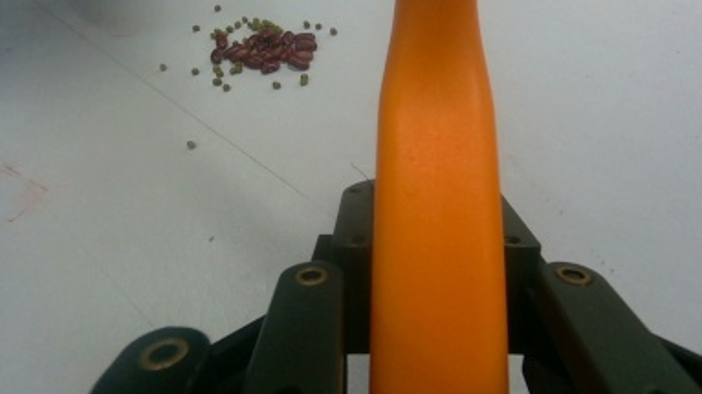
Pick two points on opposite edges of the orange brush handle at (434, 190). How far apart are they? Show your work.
True size ~ 2.3 cm
Edge pixels: (376, 190), (499, 190)
Size in the image = 499 - 376 = 123 px
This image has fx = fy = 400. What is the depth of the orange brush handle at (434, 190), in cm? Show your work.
Depth = focal length * true size / size in the image = 400 * 2.3 / 123 = 7.5 cm
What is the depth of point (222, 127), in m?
0.243
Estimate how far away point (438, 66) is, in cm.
8.2
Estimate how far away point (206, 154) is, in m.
0.232
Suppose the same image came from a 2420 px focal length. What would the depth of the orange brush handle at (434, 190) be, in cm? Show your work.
Depth = focal length * true size / size in the image = 2420 * 2.3 / 123 = 45.3 cm
